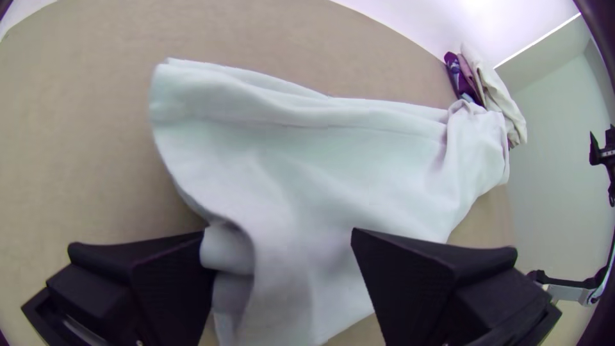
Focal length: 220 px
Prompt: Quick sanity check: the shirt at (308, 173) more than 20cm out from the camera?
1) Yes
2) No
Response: 2)

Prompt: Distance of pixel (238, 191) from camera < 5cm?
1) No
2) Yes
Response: 1)

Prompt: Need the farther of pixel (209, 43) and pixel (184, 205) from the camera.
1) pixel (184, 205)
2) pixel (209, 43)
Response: 2)

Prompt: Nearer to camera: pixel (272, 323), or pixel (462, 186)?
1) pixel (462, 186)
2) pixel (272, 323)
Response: 2)

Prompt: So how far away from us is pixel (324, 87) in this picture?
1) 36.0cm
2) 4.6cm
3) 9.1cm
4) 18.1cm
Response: 4)

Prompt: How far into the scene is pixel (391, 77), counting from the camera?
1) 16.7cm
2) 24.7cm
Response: 2)

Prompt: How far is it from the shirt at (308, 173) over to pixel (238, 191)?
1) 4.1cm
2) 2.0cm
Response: 1)

